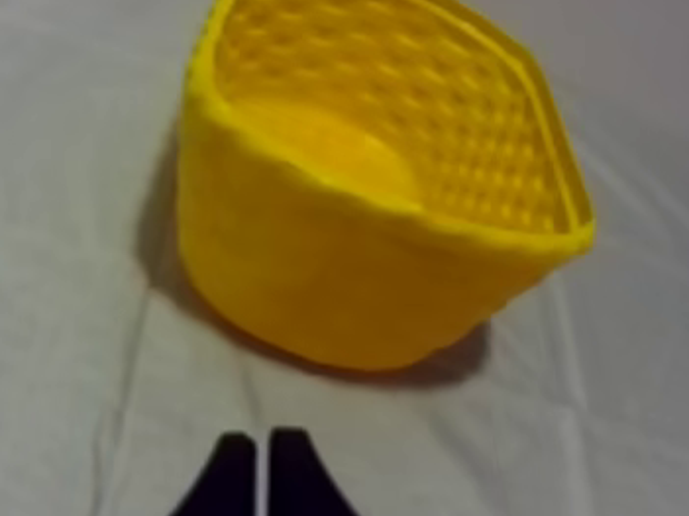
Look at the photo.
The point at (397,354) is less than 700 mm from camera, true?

Yes.

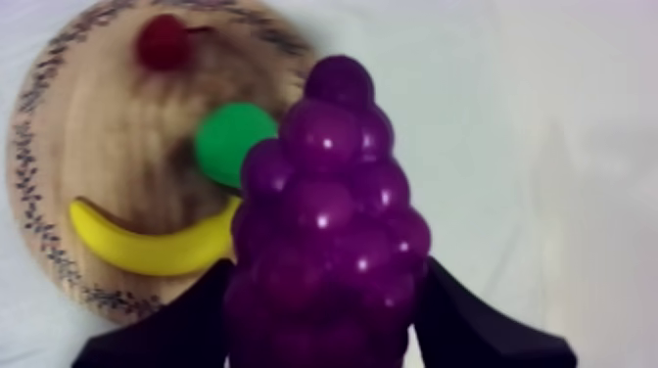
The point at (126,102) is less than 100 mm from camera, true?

No.

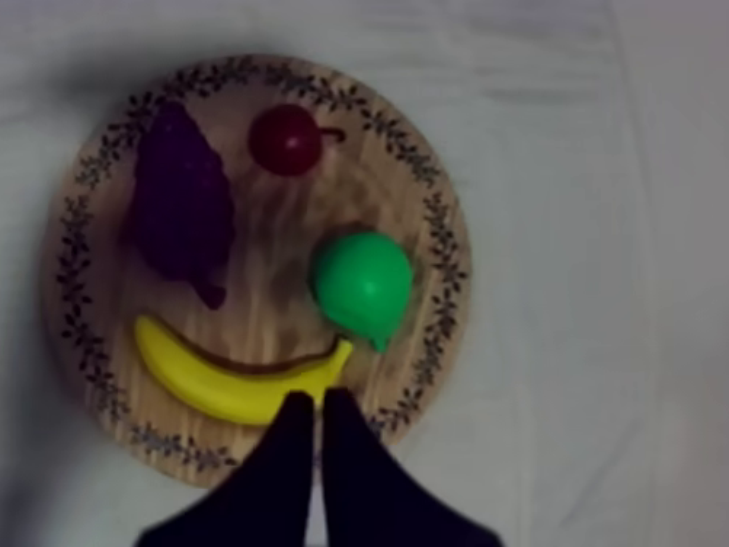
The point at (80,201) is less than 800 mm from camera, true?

Yes.

